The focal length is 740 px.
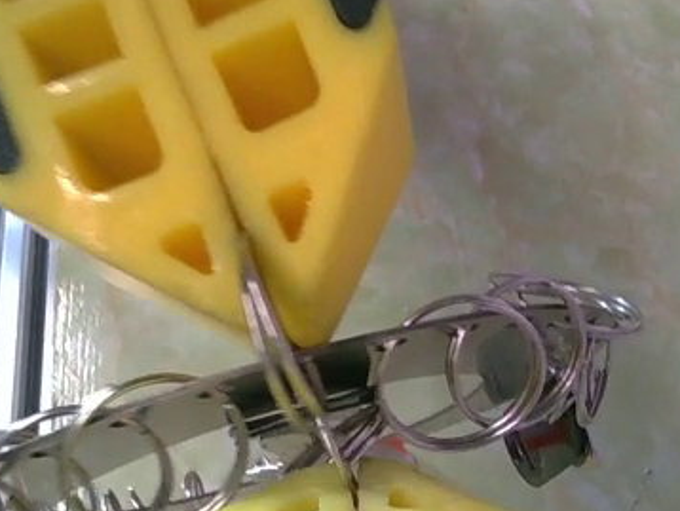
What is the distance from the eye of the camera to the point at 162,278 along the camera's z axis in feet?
0.268

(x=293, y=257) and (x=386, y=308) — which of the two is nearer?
(x=293, y=257)

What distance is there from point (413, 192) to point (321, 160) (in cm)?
25.9

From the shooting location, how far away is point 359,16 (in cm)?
8.1

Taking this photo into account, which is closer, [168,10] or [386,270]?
[168,10]

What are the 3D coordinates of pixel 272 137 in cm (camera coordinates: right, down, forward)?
(-0.7, -1.3, 8.1)

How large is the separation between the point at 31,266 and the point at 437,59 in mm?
216

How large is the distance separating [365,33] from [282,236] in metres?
0.025

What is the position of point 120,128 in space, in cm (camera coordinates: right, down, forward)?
(-2.6, -1.5, 8.6)

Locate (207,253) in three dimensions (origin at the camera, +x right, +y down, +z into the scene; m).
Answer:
(-0.015, 0.000, 0.085)

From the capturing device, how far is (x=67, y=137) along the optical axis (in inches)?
3.27

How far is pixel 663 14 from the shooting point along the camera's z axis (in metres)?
0.388

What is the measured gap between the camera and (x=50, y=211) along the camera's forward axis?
8.2 cm

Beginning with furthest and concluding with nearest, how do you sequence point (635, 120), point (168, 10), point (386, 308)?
point (635, 120) > point (386, 308) > point (168, 10)

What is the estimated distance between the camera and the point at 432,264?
0.322m

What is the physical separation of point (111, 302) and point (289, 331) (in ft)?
0.794

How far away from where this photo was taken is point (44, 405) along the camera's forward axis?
29.3 centimetres

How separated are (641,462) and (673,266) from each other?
88mm

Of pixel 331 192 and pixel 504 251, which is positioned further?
pixel 504 251

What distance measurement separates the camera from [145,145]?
0.089 m

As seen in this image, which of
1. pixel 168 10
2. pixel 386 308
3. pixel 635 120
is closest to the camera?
pixel 168 10

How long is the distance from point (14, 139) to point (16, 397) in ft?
0.793

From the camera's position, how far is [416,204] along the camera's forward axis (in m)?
0.335
